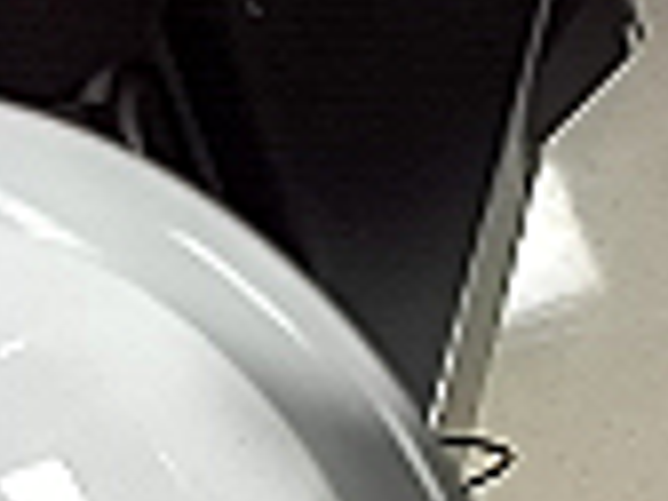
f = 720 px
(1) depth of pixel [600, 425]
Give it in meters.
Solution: It's roughly 0.713 m from the lens.
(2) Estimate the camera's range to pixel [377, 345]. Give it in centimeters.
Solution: I'd estimate 40.4 cm.
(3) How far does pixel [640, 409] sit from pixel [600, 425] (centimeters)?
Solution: Around 3.9 cm, point to point.
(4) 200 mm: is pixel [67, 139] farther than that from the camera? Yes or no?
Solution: No
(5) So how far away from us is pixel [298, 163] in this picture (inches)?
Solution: It's about 16.2 in away.
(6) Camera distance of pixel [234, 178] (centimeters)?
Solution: I'd say 42.3 cm.
